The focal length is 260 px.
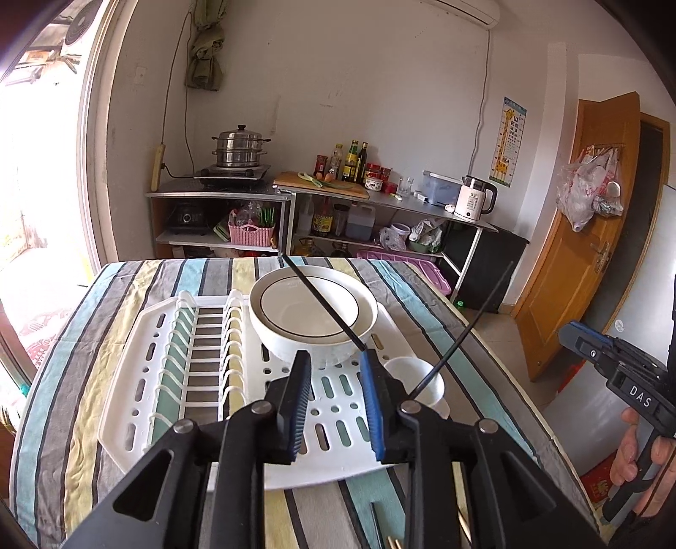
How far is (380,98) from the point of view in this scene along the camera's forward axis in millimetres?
1232

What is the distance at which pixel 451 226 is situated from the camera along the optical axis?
1.59 meters

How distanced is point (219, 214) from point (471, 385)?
1336 millimetres

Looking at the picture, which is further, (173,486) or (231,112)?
(231,112)

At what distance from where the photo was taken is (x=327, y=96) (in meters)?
1.22

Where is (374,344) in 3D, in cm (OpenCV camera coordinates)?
(5.9, 7.8, 36.7)

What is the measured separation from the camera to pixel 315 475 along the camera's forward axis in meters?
0.19

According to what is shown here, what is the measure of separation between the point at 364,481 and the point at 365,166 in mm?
1547

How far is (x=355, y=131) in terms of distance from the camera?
1340mm

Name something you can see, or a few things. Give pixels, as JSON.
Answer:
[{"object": "striped cloth", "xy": [85, 338]}, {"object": "wooden door", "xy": [592, 237]}]

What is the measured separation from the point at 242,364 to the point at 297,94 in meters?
1.53

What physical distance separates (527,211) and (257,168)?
6.400ft

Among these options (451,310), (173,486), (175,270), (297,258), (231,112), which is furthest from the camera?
(231,112)

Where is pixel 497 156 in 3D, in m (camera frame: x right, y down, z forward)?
(1.175, -0.969, 1.416)

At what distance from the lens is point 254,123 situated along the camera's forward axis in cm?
125.9

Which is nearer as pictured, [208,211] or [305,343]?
[305,343]

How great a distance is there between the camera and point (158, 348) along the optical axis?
11.05 inches

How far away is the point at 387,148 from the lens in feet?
4.60
